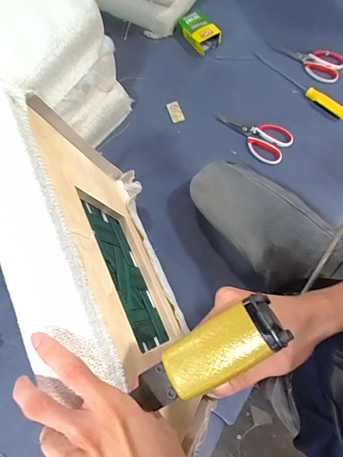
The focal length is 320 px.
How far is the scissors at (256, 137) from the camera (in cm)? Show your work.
Opposite edges: (219, 121), (291, 133)
Real span parallel to the image plane ≈ 18.3 cm
Span in the image = √((291 − 219)² + (133 − 121)²) = 73 px
Depth = focal length × real span / span in the image = 320 × 18.3 / 73 = 80.2 cm
